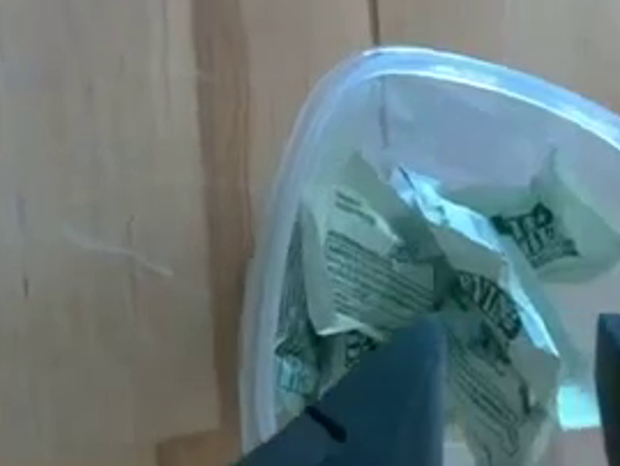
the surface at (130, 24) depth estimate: 18 cm
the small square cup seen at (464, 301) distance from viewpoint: 14 cm
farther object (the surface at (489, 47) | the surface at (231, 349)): The surface at (489, 47)
